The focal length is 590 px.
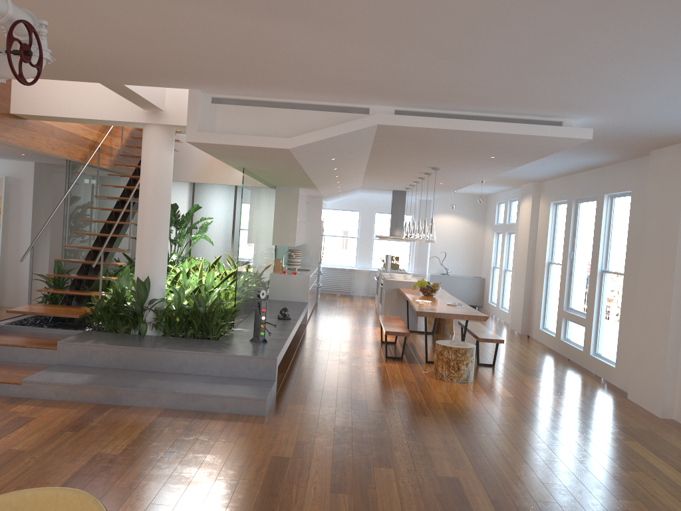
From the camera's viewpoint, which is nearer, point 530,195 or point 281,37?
point 281,37

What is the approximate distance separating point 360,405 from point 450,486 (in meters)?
1.74

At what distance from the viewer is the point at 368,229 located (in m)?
14.9

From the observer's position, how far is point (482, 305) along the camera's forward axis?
13990 millimetres

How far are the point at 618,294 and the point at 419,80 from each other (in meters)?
4.61

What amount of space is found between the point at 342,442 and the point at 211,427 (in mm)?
1031

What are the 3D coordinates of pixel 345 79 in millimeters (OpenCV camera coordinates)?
(36, -1277, 4282)

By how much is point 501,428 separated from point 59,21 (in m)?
4.50

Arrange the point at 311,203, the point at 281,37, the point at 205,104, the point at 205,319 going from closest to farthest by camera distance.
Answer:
the point at 281,37 < the point at 205,104 < the point at 205,319 < the point at 311,203

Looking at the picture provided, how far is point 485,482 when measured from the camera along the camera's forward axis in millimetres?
3944

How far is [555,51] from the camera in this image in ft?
10.9

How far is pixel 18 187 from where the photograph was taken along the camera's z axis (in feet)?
30.9

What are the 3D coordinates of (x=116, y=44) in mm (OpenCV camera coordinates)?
(-1452, -1366, 3828)

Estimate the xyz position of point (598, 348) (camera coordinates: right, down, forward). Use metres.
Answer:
(3.40, 1.22, 7.76)

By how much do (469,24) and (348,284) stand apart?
12122mm

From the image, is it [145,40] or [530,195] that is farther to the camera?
[530,195]

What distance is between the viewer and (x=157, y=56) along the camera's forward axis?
4.03m

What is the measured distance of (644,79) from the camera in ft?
12.3

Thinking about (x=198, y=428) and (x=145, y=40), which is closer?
(x=145, y=40)

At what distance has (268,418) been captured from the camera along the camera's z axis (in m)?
4.94

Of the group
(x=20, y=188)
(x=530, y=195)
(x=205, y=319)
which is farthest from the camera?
(x=530, y=195)

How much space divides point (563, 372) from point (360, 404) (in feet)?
11.1

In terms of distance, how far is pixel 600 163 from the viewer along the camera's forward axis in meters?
7.53
